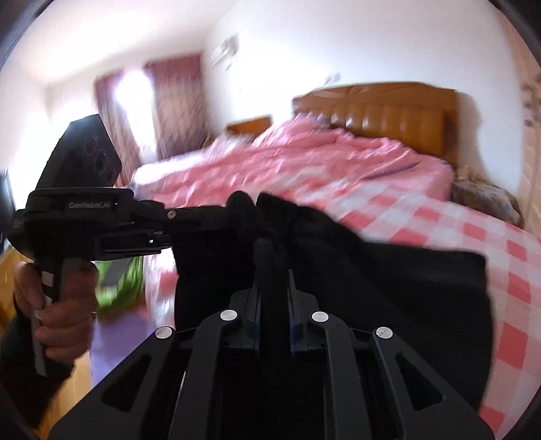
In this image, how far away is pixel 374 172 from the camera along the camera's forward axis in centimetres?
85.2

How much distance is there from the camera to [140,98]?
9.427 ft

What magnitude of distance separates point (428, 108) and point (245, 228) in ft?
5.441

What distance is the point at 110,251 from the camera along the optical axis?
133mm

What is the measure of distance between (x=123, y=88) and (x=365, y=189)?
14.605ft

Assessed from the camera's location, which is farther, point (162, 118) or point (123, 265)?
point (162, 118)

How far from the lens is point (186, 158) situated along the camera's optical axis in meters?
3.086

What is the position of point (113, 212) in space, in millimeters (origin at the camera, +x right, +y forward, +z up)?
(-89, 92, 7)

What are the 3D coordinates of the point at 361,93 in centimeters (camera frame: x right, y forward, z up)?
(77.7, 142.7, 113.9)

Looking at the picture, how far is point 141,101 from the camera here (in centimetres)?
290.4

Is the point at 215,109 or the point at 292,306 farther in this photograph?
the point at 215,109

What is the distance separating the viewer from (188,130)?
3.785 metres

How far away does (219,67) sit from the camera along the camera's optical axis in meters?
3.103

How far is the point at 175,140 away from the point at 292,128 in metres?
3.134

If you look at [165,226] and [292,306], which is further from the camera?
[165,226]

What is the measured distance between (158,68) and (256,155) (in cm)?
378.8

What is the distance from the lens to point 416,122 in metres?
1.113

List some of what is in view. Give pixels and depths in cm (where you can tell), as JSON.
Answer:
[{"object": "rumpled pink quilt", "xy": [304, 162]}, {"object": "pants", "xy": [405, 288]}, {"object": "brown wooden headboard", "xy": [382, 114], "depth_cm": 132.9}]
